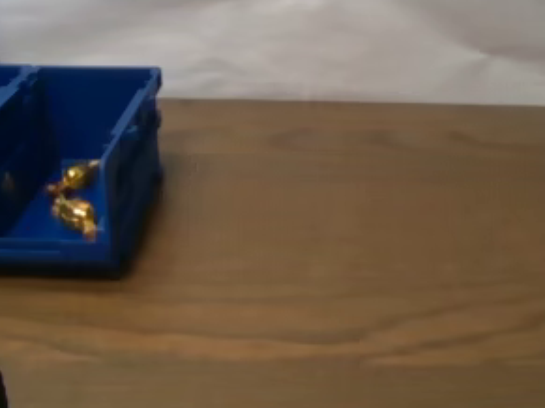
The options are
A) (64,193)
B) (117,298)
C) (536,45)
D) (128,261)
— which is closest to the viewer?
(117,298)

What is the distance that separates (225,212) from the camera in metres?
0.45

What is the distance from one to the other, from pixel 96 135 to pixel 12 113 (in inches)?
3.19

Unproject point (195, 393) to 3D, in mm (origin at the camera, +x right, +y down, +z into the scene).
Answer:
(-38, 94, 310)

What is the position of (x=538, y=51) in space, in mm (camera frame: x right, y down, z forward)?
(257, -147, 576)

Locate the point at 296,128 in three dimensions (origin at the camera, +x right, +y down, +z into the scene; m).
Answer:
(0.023, -0.070, 0.565)

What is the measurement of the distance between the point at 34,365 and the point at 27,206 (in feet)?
0.50

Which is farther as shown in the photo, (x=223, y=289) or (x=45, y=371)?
(x=223, y=289)

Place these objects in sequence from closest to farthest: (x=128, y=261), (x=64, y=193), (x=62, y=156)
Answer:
(x=128, y=261) → (x=64, y=193) → (x=62, y=156)

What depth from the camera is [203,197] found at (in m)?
0.47

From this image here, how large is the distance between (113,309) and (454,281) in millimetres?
207

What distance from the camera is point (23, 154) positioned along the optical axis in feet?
1.44

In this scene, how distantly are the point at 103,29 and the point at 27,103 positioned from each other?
16.4cm

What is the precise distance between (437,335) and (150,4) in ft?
1.29

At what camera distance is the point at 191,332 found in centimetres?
34.7

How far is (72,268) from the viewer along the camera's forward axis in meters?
0.38

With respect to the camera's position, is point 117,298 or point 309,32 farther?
point 309,32

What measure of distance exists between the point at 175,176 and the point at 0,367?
0.683 feet

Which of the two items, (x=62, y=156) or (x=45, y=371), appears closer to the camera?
(x=45, y=371)

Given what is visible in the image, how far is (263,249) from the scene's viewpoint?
1.347 ft

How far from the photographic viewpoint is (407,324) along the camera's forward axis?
350mm

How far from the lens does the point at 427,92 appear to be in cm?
60.1

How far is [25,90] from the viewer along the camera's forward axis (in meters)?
0.44
